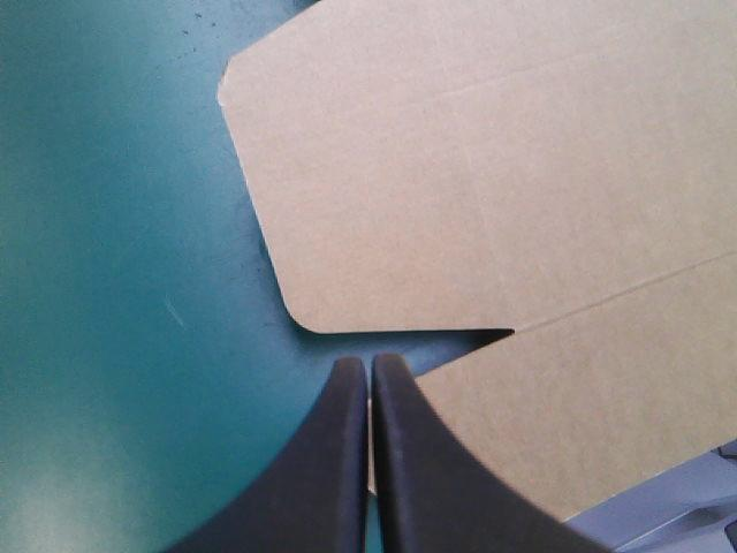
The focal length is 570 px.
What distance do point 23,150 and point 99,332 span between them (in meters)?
0.111

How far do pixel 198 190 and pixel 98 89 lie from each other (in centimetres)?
8.4

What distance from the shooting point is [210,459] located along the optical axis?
0.278m

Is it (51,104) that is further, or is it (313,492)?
(51,104)

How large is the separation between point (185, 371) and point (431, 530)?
9.82 inches

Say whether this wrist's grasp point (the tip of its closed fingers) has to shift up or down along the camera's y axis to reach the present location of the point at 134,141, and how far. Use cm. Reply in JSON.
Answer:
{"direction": "up", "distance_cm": 9.1}

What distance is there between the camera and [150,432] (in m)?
0.279

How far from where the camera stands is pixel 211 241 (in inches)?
12.13

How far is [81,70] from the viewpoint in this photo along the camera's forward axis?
329mm

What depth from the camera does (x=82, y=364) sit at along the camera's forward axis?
28.5cm

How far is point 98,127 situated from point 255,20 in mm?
112

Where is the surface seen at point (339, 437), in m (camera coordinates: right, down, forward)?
(-0.004, 0.028, 0.085)

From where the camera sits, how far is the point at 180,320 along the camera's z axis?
0.968ft

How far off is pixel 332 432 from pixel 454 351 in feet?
0.735

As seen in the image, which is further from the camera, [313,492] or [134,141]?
[134,141]

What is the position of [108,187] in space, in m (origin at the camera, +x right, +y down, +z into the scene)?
(-0.138, -0.033, 0.311)

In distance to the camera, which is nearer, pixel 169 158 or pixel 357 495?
pixel 357 495

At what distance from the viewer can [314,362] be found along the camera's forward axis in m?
0.295

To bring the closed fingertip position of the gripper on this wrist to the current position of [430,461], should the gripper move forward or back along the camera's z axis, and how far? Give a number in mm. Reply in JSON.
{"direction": "back", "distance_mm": 43}

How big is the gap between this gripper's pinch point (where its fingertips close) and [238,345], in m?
0.187

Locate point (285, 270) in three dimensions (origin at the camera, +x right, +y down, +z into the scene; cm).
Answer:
(-3.9, 1.1, 28.2)

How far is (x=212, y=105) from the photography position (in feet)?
1.084

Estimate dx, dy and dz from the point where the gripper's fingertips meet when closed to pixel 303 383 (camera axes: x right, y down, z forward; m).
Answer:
(-0.032, 0.038, 0.172)

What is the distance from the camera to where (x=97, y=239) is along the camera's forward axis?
303 millimetres

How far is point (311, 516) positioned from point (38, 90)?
1.098ft
